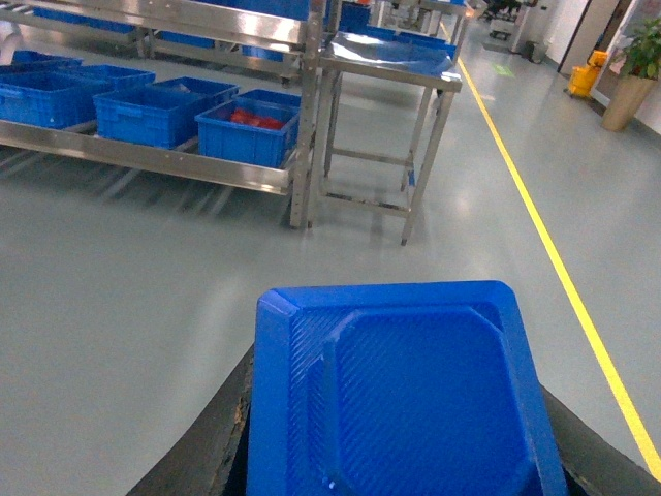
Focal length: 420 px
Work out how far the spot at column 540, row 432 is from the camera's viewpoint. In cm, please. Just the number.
6.4
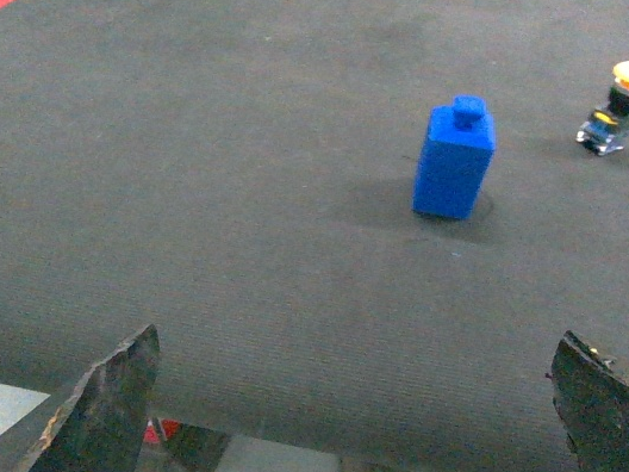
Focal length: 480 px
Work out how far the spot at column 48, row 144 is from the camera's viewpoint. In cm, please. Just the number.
44.0
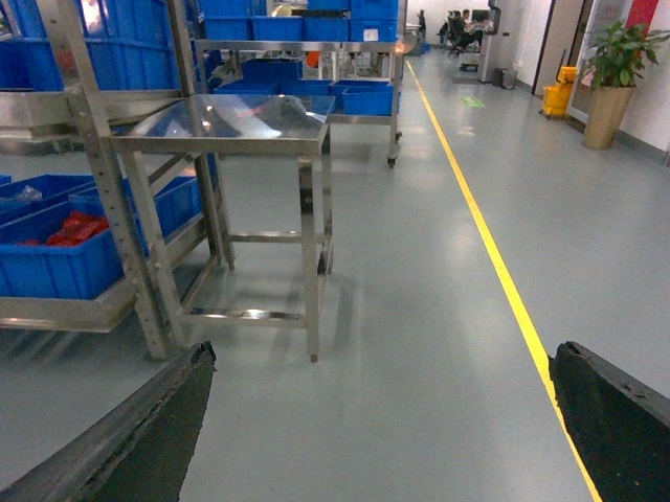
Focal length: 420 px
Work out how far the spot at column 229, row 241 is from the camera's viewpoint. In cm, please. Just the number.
190.8
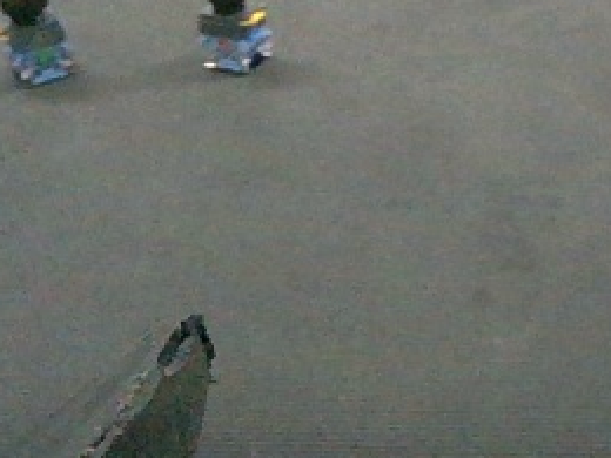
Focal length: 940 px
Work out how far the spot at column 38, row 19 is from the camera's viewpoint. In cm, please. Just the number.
62.0
